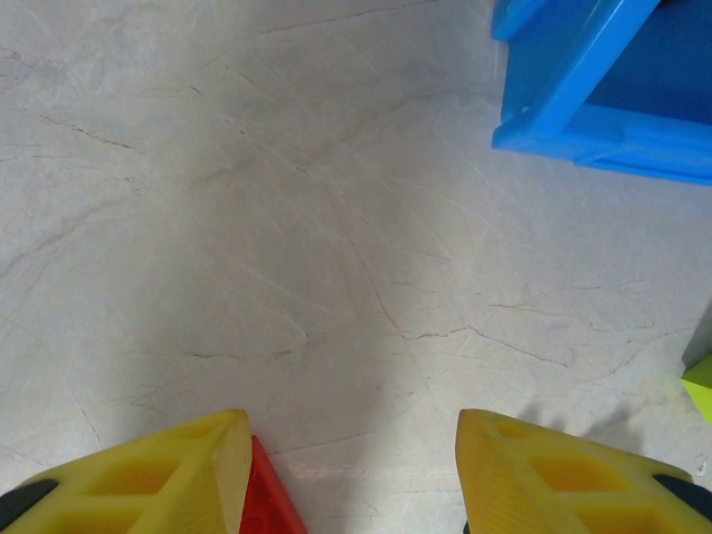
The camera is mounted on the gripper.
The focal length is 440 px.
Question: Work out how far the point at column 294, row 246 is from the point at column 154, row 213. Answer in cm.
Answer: Close to 7 cm.

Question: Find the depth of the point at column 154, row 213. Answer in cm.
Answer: The point at column 154, row 213 sits about 20 cm away.

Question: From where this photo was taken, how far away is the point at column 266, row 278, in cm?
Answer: That's 21 cm.

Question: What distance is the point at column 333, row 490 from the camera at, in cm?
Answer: The depth is 22 cm.

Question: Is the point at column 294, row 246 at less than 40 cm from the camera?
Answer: Yes

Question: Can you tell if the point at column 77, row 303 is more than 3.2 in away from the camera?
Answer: Yes

